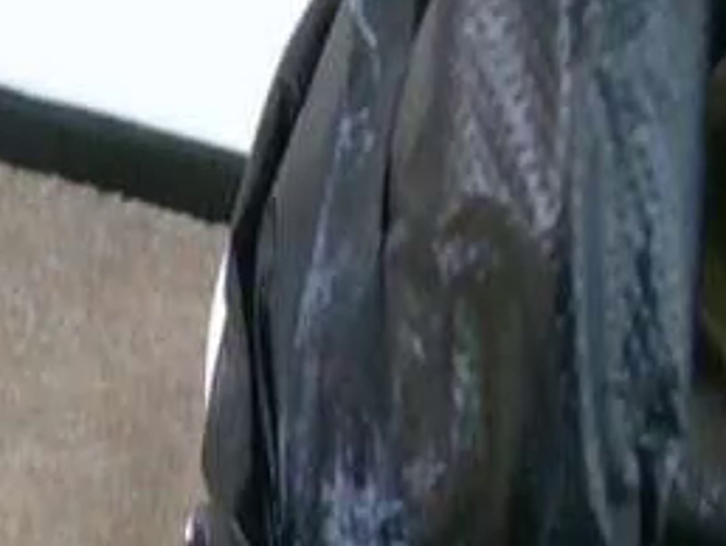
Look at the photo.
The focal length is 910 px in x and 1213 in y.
[request] Based on this photo, what's the distance between the spot at pixel (x=99, y=206) and the spot at pixel (x=491, y=496)? Report lengths in inches. Roughly is fine.
[reply] 22
[request] Estimate the distance that separates the spot at pixel (x=462, y=491) and the spot at pixel (x=173, y=49). Report lengths in inches. Roughly is fine.
[reply] 20
[request] Depth reading at the spot at pixel (x=178, y=319)? Report lengths in inches. Roughly is fine.
[reply] 24
[request] Is the spot at pixel (x=173, y=49) more than 50 in from where the picture was taken?
[reply] No
[request] Quick one: depth of the spot at pixel (x=491, y=496)? Report lengths in inches. Roughly is fine.
[reply] 3
[request] How far does the spot at pixel (x=139, y=491) sit from the spot at pixel (x=178, y=319)? Report lengths in inches. Roughly is fine.
[reply] 4
[request] Camera distance of the spot at pixel (x=99, y=206)? Report lengths in inches. Roughly is fine.
[reply] 24
[request] For this image, determine the depth of the spot at pixel (x=139, y=491). Report lengths in inches. Roughly is fine.
[reply] 21
